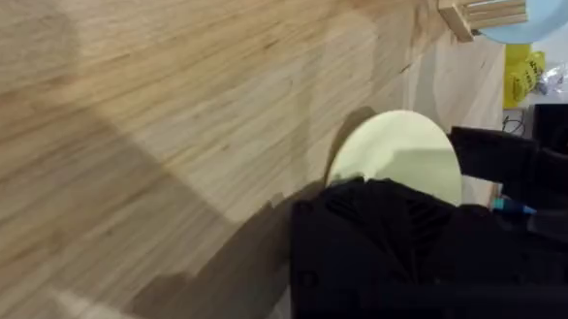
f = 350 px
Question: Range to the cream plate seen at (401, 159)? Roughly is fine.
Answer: It's roughly 8 in from the lens.

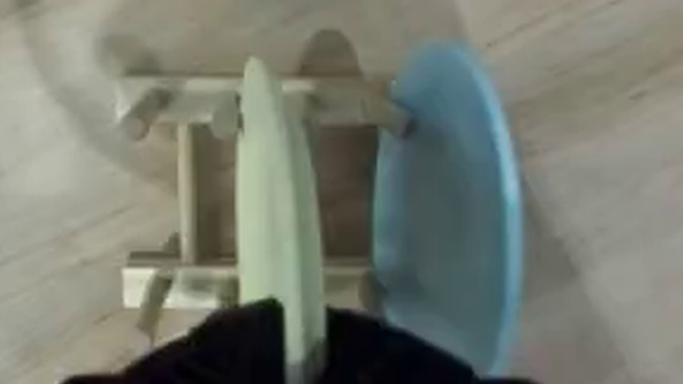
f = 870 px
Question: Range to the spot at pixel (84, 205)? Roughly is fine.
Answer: It's roughly 12 in from the lens.

